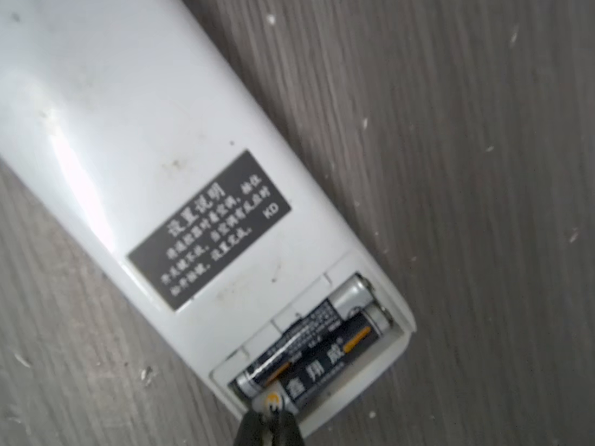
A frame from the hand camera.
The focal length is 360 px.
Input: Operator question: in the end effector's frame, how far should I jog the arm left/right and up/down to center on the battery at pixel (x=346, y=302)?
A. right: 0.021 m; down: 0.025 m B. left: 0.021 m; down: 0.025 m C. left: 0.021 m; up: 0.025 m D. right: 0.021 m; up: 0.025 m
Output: D.
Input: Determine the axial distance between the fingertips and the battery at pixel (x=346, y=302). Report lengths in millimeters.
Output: 16 mm.
